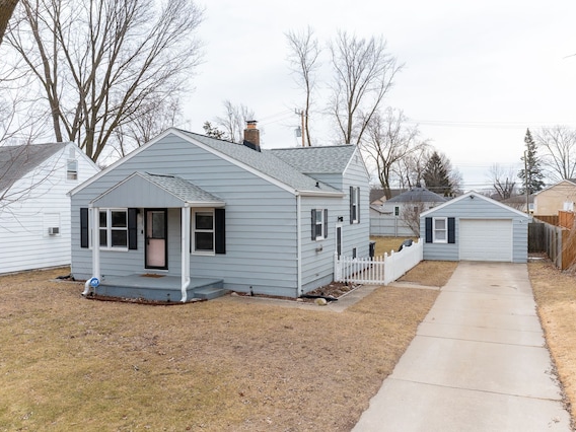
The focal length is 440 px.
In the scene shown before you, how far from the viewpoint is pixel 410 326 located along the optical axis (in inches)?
345

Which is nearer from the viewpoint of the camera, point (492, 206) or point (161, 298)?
point (161, 298)

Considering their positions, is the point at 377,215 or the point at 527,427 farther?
the point at 377,215

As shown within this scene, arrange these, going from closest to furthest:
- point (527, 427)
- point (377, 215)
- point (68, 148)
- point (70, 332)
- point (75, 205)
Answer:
point (527, 427) < point (70, 332) < point (75, 205) < point (68, 148) < point (377, 215)

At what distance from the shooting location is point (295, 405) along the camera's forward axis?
4947mm

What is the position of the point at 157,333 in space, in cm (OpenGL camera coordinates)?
(-233, -209, -787)

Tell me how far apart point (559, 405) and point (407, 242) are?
14.5m

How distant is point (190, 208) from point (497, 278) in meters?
10.7

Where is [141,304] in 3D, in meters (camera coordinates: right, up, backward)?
(-3.52, -2.13, -10.59)

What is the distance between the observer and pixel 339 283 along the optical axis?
45.0 ft

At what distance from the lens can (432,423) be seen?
15.2 feet

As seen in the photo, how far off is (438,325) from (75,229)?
11.3 meters

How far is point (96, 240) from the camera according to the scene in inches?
474

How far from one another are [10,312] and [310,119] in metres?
28.1

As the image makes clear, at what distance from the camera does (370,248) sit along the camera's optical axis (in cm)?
1878

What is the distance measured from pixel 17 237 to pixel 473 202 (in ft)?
62.8

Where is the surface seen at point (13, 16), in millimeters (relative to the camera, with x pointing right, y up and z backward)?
(-5617, 4080, -8993)

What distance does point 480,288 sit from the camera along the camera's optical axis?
13363 millimetres

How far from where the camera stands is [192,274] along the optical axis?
492 inches

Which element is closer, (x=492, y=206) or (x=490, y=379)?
(x=490, y=379)

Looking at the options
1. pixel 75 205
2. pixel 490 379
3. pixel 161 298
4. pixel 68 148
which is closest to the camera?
pixel 490 379

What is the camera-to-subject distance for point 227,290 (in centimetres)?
1205

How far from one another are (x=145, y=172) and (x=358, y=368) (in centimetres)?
863
